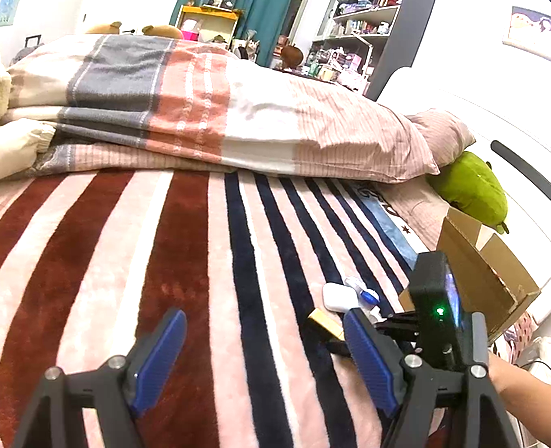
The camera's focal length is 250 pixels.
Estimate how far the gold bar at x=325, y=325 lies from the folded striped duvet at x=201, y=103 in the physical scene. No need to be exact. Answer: 462 mm
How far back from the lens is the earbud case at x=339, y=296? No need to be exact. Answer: 313 mm
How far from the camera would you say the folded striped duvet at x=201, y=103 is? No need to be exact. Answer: 456 mm
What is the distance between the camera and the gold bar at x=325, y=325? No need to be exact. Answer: 271 mm
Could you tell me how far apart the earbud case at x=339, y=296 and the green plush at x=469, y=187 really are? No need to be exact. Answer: 683 mm
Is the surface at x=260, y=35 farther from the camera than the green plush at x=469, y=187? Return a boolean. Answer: true
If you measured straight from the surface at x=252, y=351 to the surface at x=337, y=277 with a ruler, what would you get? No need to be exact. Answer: 190 mm
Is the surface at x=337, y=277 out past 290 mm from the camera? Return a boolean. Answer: true
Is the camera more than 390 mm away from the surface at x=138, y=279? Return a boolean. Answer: false
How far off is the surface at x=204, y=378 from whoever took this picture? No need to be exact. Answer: 183 mm
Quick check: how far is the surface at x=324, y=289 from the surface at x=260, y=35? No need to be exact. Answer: 2829 mm
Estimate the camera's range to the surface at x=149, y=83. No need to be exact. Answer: 407 mm
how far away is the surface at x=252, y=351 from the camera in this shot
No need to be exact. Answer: 225 mm
